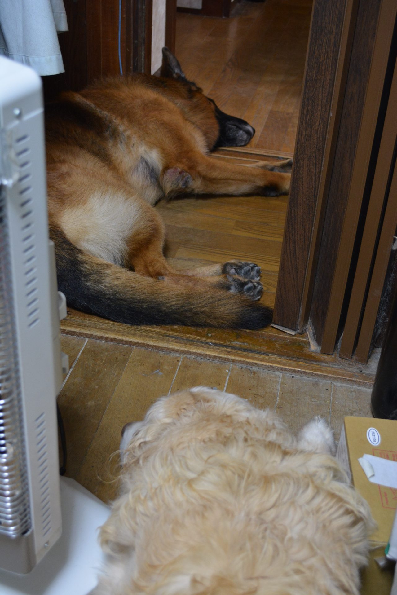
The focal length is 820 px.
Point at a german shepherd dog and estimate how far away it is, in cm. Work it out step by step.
Position in the image: (124, 191)
Endpoints: (117, 79), (177, 322)
Apparent size = √((177 − 117)² + (322 − 79)²) = 250 px
Physical size ≈ 54.7 cm
Depth = focal length × physical size / apparent size = 820 × 54.7 / 250 = 179.4 cm
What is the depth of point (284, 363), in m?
1.50
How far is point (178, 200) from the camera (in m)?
2.11
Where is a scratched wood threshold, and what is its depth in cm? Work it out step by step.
Position in the image: (225, 347)
Endpoints: (63, 321), (372, 371)
Apparent size = √((372 − 63)² + (371 − 321)²) = 313 px
Physical size ≈ 58.6 cm
Depth = focal length × physical size / apparent size = 820 × 58.6 / 313 = 153.5 cm
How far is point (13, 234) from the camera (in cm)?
87.4
